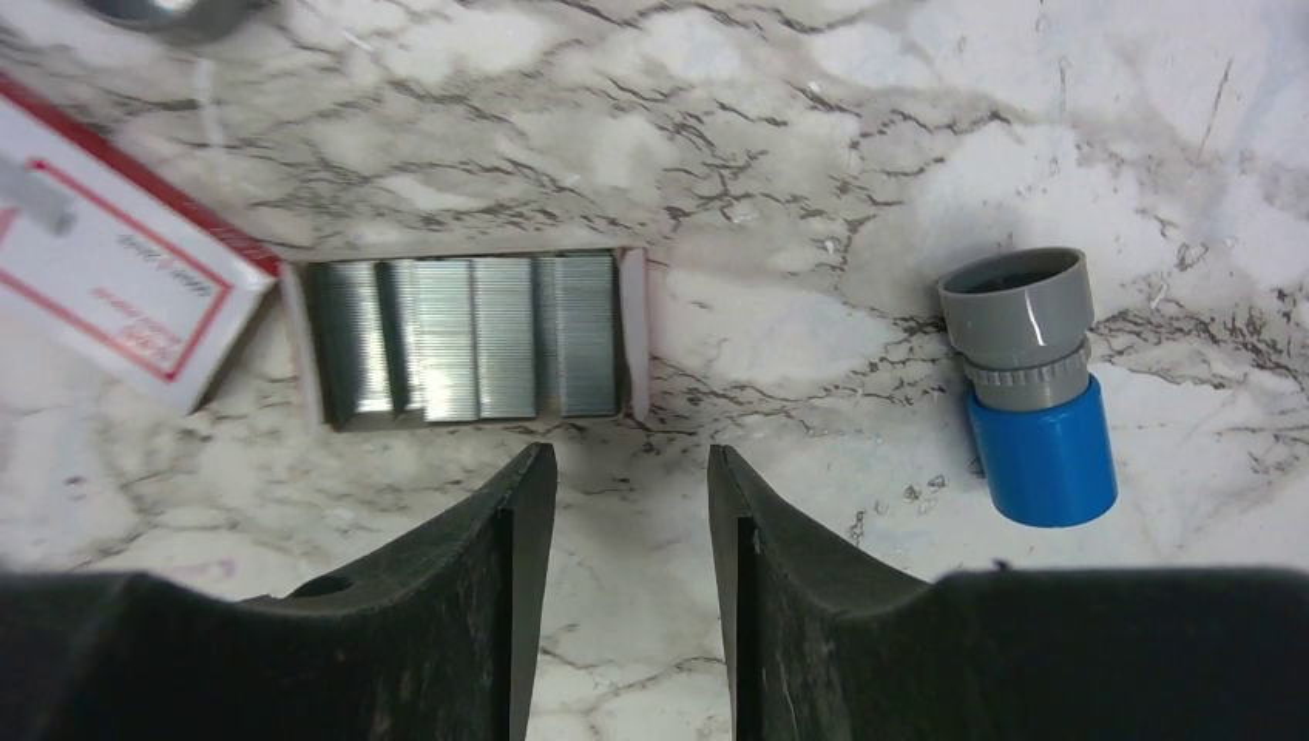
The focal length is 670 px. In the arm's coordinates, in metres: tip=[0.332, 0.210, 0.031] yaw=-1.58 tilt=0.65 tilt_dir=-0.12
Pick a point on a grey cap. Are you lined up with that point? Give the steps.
Grey cap: pixel (1016, 297)
Where the gripper would land if lowered vertically: (631, 435)
Gap right in the image: about 0.077 m
Gap up in the image: about 0.036 m
Image right, in the arm's axes = (cos(yaw), sin(yaw)) = (cos(-1.58), sin(-1.58)) = (-0.009, -1.000)
Image up, in the arm's axes = (-sin(yaw), cos(yaw)) = (1.000, -0.009)
Move = gap right * image right + gap up * image up = 0.077 * (-0.009, -1.000) + 0.036 * (1.000, -0.009) = (0.035, -0.077) m
Target = tip + move = (0.332, 0.210) + (0.035, -0.077) = (0.367, 0.133) m
Distance to move = sqrt(0.035^2 + (-0.077)^2) = 0.085 m
Lined up (within 0.02 m)? 0.085 >= 0.02, so no
